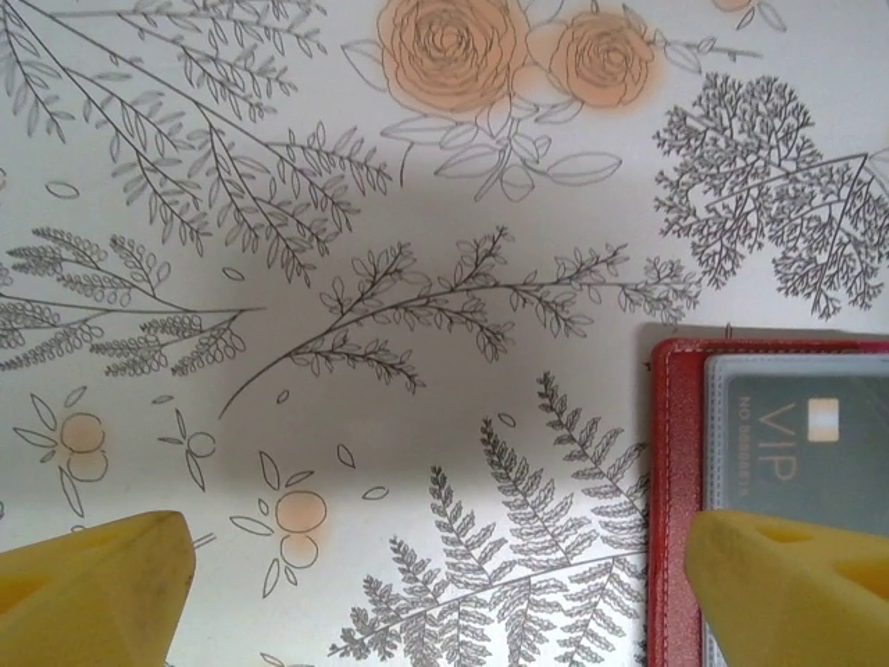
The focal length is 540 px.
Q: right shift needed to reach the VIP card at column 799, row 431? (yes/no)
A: yes
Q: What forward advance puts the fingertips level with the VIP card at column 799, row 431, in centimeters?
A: 4.4 centimeters
